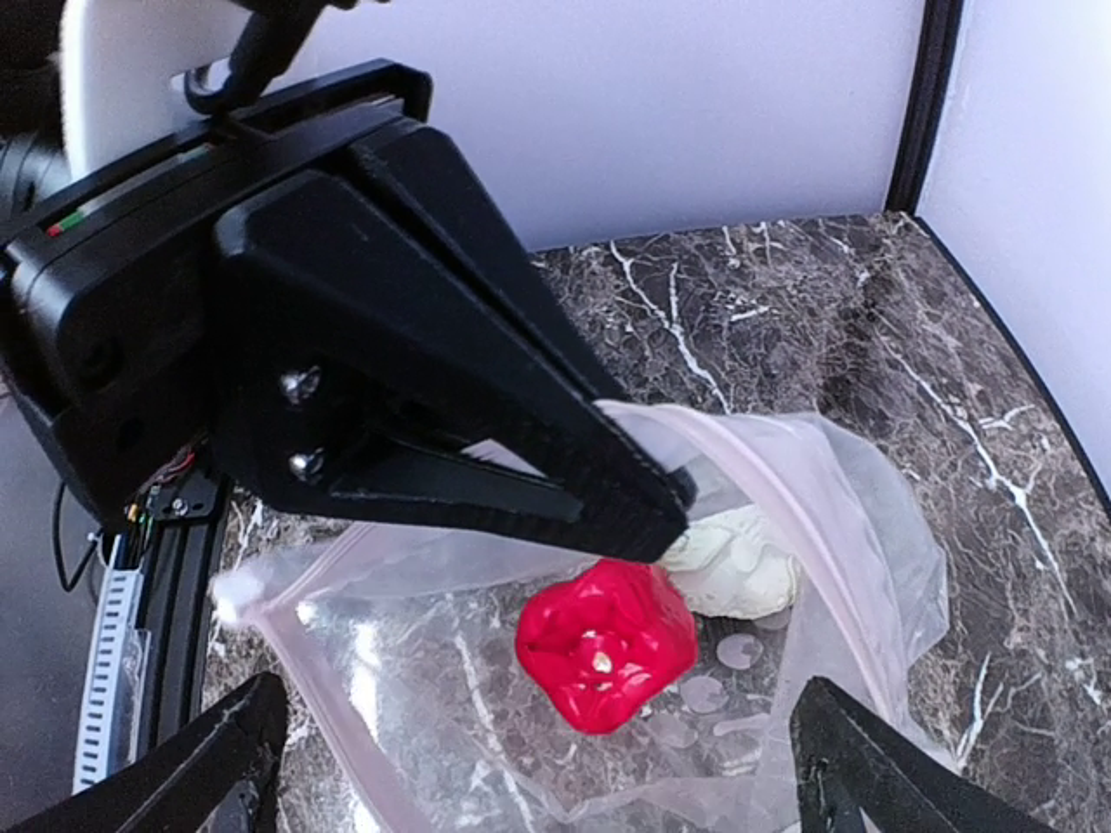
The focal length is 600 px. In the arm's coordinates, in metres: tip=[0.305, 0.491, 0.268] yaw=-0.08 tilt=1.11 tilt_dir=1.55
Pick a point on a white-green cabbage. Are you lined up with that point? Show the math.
White-green cabbage: at (738, 556)
Going straight down, the gripper lands at: (594, 783)
Offset right in the image ≈ 0.082 m
Offset up in the image ≈ 0.107 m
Image right, in the arm's axes = (cos(yaw), sin(yaw)) = (cos(-0.08), sin(-0.08)) = (0.997, -0.080)
Image up, in the arm's axes = (-sin(yaw), cos(yaw)) = (0.080, 0.997)
Move = offset right × image right + offset up × image up = 0.082 × (0.997, -0.080) + 0.107 × (0.080, 0.997) = (0.090, 0.100) m
New position = tip + move = (0.305, 0.491) + (0.090, 0.100) = (0.395, 0.591) m
Length of the move = √(0.090² + 0.100²) = 0.135 m
Lined up (within 0.02 m)? 0.135 ≥ 0.02, so no
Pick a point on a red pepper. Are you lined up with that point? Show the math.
Red pepper: at (606, 642)
Going straight down, the gripper lands at: (594, 783)
Offset right in the image ≈ 0.011 m
Offset up in the image ≈ 0.051 m
Image right, in the arm's axes = (cos(yaw), sin(yaw)) = (cos(-0.08), sin(-0.08)) = (0.997, -0.080)
Image up, in the arm's axes = (-sin(yaw), cos(yaw)) = (0.080, 0.997)
Move = offset right × image right + offset up × image up = 0.011 × (0.997, -0.080) + 0.051 × (0.080, 0.997) = (0.015, 0.050) m
New position = tip + move = (0.305, 0.491) + (0.015, 0.050) = (0.320, 0.541) m
Length of the move = √(0.015² + 0.050²) = 0.052 m
Lined up (within 0.02 m)? 0.052 ≥ 0.02, so no
